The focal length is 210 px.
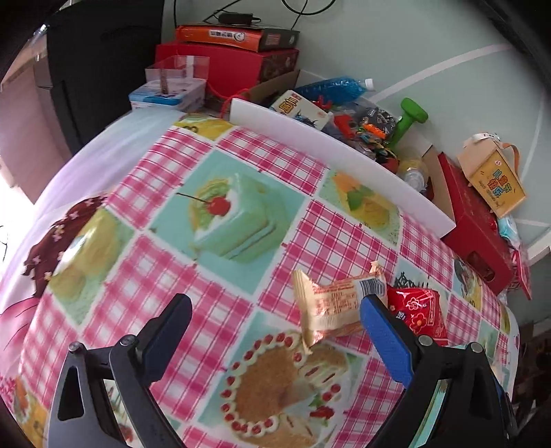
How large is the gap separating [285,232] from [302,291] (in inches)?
2.57

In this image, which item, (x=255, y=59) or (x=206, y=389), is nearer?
(x=206, y=389)

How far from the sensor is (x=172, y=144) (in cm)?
20.4

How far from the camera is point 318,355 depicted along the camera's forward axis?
0.515 ft

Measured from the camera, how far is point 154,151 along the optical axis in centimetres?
19.9

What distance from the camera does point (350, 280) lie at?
15.5 centimetres

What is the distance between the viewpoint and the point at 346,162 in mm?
259

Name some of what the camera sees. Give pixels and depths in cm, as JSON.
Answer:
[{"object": "tan crinkled plastic snack wrapper", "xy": [331, 307], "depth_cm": 14.0}]

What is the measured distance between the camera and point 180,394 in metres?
0.118

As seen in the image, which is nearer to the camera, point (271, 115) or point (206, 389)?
point (206, 389)

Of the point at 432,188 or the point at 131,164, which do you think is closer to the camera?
the point at 131,164

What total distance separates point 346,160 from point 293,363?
0.245 m

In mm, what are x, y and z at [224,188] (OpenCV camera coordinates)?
(-49, -47, 197)

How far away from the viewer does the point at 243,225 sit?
0.189m

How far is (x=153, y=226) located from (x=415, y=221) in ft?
1.069

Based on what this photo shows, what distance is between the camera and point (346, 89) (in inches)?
13.87

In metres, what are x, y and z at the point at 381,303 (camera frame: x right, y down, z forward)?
(0.056, 0.035, 0.096)

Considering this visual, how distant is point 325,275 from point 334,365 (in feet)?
0.276
